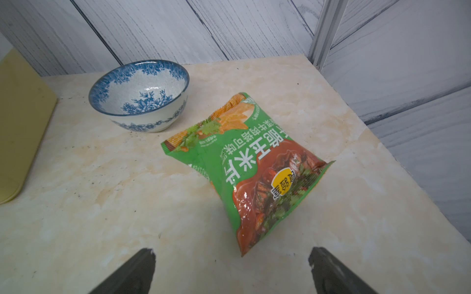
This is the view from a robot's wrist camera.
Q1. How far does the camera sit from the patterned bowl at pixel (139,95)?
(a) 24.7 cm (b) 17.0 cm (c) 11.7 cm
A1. a

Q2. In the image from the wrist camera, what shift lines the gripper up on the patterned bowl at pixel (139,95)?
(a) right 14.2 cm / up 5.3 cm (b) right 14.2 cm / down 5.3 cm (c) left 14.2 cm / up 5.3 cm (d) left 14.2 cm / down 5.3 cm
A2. c

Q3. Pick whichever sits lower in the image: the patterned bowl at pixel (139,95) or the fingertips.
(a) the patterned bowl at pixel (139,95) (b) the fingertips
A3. b

